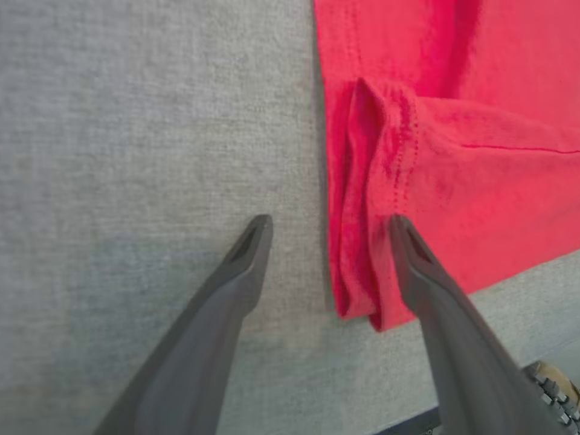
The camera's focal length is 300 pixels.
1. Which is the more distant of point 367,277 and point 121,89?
Point 367,277.
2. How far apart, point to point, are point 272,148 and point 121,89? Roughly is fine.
2 in.
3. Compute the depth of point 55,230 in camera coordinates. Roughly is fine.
3 in.
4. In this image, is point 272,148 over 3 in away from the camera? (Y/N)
Y.
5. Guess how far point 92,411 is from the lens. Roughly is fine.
4 in.
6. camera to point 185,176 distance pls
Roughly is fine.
4 in.
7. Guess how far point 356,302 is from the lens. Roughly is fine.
4 in.
